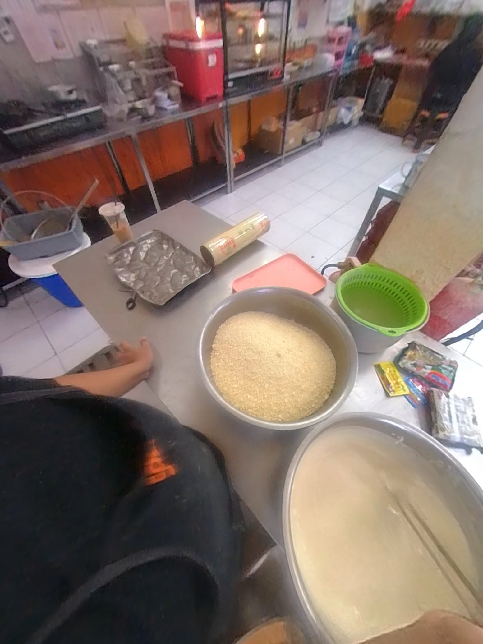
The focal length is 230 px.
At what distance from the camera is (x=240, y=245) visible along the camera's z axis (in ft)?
3.031

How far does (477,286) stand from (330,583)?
0.823 metres

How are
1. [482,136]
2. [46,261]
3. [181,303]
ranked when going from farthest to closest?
1. [46,261]
2. [181,303]
3. [482,136]

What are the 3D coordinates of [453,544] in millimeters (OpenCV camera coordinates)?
(365, 384, 391)

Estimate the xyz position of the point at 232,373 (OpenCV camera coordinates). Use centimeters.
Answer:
(-2.2, 13.3, 58.4)

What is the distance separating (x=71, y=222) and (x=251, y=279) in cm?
158.6

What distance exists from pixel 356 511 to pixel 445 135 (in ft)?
2.550

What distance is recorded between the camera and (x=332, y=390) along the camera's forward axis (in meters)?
0.562

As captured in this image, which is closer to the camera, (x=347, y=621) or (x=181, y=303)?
(x=347, y=621)

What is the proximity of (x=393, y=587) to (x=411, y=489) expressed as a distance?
0.528 feet

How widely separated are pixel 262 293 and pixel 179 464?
1.595ft

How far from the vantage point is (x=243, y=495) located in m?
0.491

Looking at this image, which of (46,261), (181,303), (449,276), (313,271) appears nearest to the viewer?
(449,276)

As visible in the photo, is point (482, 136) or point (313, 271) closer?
point (482, 136)

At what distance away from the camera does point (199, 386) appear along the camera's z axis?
0.638 metres

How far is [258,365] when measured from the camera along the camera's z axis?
57.3 centimetres

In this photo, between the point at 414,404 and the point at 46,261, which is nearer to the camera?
the point at 414,404

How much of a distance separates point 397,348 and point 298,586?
62.5 centimetres

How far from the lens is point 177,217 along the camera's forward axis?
49.40 inches

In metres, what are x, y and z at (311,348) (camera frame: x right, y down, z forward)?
(0.191, 0.073, 0.617)

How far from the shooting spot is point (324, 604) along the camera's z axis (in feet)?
1.280

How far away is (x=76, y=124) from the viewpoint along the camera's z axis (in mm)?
1922

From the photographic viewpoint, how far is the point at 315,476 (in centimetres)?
50.1
